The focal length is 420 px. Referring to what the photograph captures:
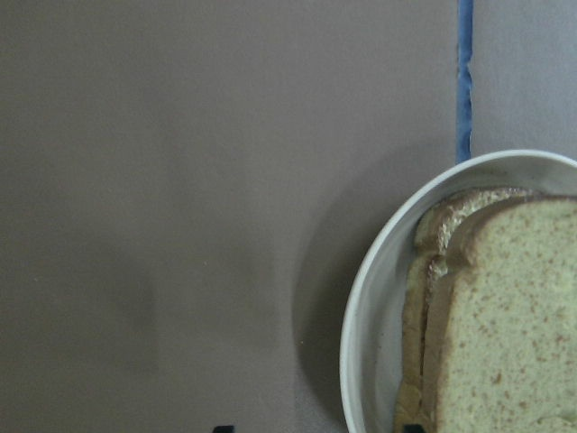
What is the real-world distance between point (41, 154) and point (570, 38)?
0.968 feet

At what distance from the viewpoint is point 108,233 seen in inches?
7.37

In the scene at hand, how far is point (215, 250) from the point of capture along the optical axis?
0.20 meters

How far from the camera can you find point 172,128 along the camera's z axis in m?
0.19

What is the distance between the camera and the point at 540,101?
24.5cm

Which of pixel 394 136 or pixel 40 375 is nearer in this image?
pixel 40 375

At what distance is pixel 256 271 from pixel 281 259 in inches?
0.55

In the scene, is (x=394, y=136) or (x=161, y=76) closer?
(x=161, y=76)

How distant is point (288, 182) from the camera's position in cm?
20.7

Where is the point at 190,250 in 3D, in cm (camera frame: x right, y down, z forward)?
(-4.6, 1.5, 19.7)

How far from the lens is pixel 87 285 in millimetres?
186

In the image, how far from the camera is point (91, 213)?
18.5 cm

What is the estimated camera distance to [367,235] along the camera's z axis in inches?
8.61

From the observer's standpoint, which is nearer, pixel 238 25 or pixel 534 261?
pixel 534 261

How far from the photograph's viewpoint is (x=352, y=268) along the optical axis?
0.22 m

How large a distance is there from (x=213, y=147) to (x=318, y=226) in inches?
2.55

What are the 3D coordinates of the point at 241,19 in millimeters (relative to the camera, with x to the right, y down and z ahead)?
(-23, -95, 199)

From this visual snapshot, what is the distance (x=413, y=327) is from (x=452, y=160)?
0.09m

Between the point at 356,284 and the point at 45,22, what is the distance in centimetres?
17.5

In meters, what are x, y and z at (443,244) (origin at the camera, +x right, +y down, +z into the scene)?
(0.073, 0.012, 0.199)

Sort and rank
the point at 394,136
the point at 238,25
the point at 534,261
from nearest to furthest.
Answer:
the point at 534,261 < the point at 238,25 < the point at 394,136

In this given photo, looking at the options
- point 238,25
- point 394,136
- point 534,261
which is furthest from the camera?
point 394,136

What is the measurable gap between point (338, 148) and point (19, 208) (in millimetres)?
148
